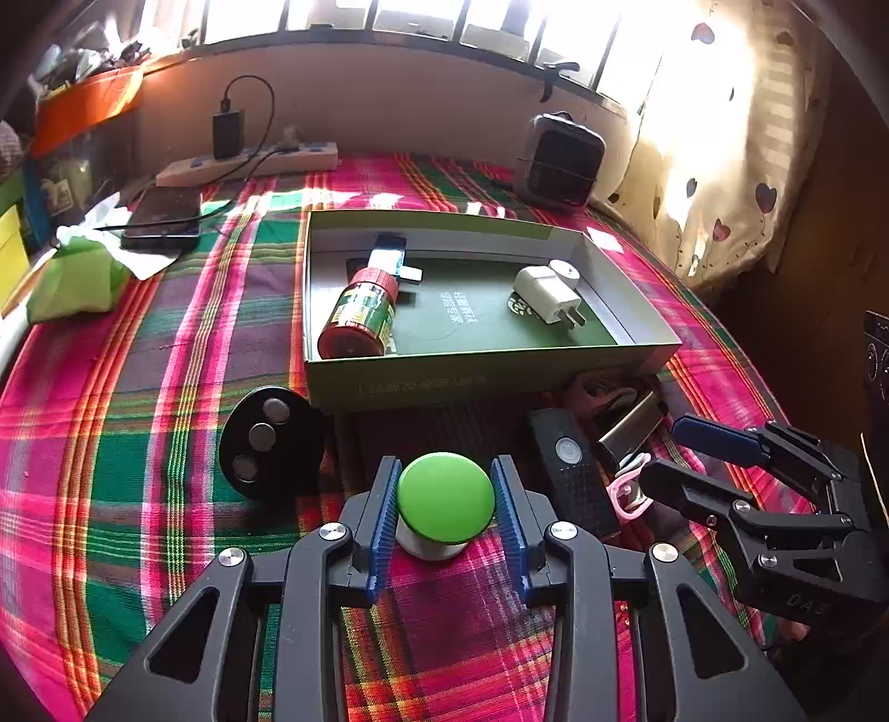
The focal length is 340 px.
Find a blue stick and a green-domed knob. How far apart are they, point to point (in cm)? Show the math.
Blue stick: at (389, 250), depth ≈ 22.0 cm
Green-domed knob: at (445, 500), depth ≈ 10.0 cm
Difference across the image ≈ 12.9 cm
Depth difference = 22.0 − 10.0 = 12.0 cm
Straight-line distance = √(difference across the image² + depth difference²) = √(12.9² + 12.0²) = 17.6 cm
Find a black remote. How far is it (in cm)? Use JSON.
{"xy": [573, 472], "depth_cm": 13.4}
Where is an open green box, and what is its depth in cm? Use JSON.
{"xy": [489, 384], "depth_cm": 16.5}
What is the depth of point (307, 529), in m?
0.116
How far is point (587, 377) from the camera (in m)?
0.180
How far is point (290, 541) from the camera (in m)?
0.111
